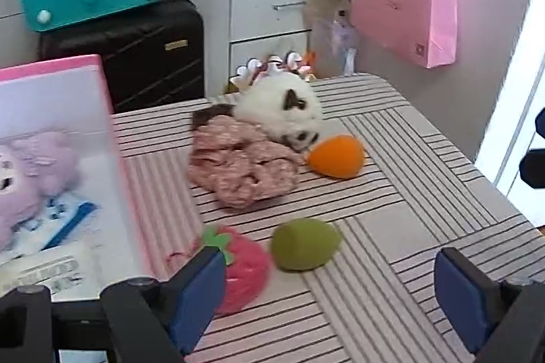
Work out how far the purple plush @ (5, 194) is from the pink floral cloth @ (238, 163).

20 cm

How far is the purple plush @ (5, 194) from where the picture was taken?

34 cm

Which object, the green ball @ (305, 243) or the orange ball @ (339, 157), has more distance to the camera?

The orange ball

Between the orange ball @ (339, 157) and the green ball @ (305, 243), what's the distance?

11 cm

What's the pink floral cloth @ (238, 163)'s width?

9 cm

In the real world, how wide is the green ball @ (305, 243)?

5 cm

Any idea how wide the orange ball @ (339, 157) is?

5 cm

